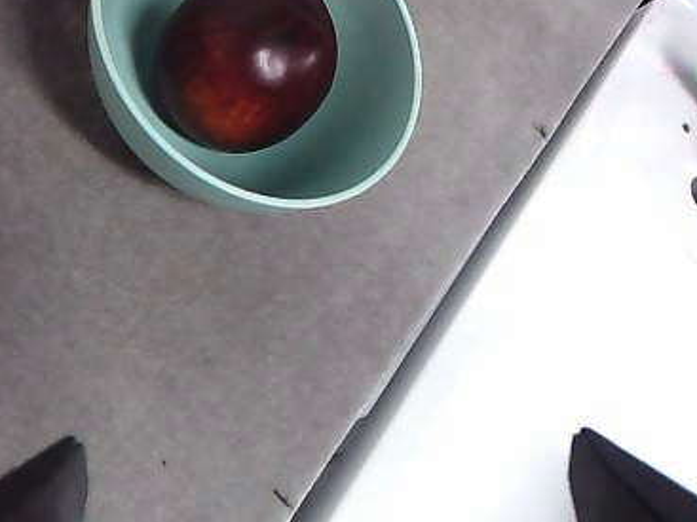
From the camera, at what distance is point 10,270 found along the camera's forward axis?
0.28m

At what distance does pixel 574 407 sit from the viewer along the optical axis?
386mm

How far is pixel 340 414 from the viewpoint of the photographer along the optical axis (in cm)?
32.8

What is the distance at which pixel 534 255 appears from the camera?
0.40m

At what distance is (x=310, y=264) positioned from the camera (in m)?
0.34

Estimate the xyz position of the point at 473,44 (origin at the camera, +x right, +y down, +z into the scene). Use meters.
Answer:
(0.059, -0.103, 0.408)

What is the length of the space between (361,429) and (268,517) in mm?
51

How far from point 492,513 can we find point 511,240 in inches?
4.70

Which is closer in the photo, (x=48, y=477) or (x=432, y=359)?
(x=48, y=477)

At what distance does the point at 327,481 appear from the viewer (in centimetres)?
32.2

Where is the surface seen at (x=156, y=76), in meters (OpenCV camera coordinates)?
(-0.069, -0.066, 0.307)

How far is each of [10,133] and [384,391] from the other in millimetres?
169

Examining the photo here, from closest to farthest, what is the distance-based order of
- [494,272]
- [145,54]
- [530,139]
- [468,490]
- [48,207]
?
[48,207] < [145,54] < [468,490] < [494,272] < [530,139]

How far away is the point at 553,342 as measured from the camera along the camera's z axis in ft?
1.28

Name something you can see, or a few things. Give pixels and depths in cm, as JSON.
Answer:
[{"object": "bowl", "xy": [131, 21], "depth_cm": 31.1}]

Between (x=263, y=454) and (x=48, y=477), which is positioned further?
(x=263, y=454)

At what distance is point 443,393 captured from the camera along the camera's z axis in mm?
353

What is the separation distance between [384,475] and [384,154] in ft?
0.41
